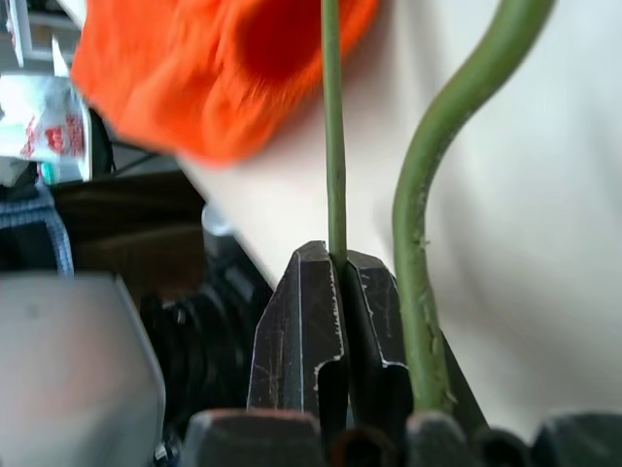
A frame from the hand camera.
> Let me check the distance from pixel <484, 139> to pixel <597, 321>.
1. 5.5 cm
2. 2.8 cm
1. 5.5 cm
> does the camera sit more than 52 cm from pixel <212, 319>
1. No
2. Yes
1. No
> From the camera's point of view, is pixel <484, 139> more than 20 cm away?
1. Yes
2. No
2. No
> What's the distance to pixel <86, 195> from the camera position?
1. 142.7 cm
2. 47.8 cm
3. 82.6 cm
3. 82.6 cm
